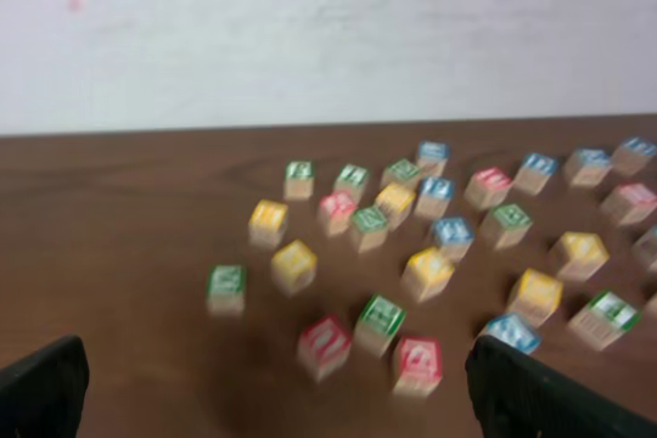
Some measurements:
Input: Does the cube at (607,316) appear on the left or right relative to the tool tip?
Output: Right.
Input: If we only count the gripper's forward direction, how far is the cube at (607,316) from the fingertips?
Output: 0.181 metres.
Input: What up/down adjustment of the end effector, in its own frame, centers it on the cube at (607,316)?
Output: 0.139 metres down.
